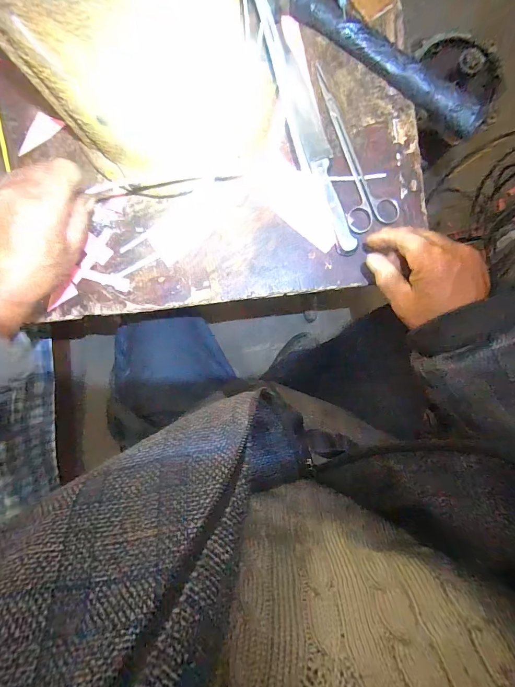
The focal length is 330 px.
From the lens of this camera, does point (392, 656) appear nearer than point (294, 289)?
Yes

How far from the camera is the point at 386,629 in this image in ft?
0.543

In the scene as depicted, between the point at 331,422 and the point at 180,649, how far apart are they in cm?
24.5

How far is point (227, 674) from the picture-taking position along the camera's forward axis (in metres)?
0.140

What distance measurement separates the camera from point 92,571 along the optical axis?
139 millimetres

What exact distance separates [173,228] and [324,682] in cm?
41.5

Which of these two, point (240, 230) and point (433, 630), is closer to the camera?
point (433, 630)

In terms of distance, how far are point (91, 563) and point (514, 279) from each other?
35.38 inches

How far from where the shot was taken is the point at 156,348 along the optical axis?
0.573 meters

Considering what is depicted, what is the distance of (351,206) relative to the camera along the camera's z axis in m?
0.398

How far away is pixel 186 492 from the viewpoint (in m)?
0.154

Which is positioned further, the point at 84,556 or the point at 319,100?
the point at 319,100

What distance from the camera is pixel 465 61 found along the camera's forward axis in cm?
66.0

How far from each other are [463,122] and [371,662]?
0.502 meters

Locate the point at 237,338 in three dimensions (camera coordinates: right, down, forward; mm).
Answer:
(-63, -15, 1038)

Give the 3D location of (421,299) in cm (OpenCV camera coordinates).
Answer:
(14.7, -3.9, 29.9)

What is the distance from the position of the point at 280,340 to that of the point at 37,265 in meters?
0.782

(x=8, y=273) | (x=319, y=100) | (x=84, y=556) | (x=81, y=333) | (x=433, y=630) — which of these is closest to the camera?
(x=84, y=556)

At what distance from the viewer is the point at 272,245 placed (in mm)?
413

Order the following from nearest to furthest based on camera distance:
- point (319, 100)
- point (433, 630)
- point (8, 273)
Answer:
point (433, 630)
point (8, 273)
point (319, 100)

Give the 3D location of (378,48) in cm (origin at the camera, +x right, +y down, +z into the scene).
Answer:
(14.0, -34.2, 38.6)

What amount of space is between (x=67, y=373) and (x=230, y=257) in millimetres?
820

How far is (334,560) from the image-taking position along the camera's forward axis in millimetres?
202
